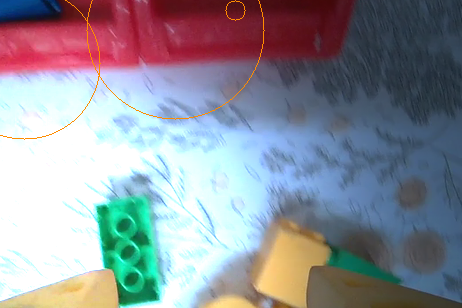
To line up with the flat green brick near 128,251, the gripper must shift left.
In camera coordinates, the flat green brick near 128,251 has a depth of 8.1 inches.
